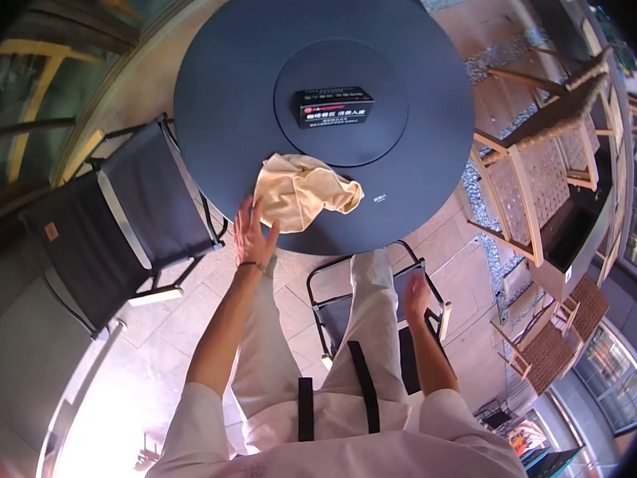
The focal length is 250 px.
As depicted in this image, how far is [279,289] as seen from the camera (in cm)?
121.8

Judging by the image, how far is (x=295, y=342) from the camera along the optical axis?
1305 mm

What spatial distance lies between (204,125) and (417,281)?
3.161ft

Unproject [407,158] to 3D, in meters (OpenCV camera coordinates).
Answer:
(0.225, -0.203, 0.566)

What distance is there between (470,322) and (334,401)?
1.69 metres

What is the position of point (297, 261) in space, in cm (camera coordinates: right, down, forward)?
(-10.0, 10.6, 116.1)

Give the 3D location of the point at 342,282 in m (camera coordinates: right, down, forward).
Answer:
(0.120, 0.213, 1.198)

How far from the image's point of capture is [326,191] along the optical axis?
56.5 cm

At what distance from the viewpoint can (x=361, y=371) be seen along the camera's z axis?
493 millimetres

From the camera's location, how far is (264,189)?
20.96 inches

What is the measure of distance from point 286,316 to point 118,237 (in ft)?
3.02

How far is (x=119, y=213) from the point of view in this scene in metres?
0.65

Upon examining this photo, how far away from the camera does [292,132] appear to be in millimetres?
516

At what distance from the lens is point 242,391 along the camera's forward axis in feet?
1.40

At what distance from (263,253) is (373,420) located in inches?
16.64

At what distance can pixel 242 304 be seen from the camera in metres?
0.42

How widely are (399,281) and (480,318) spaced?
1346 millimetres

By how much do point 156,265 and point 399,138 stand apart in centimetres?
91.1
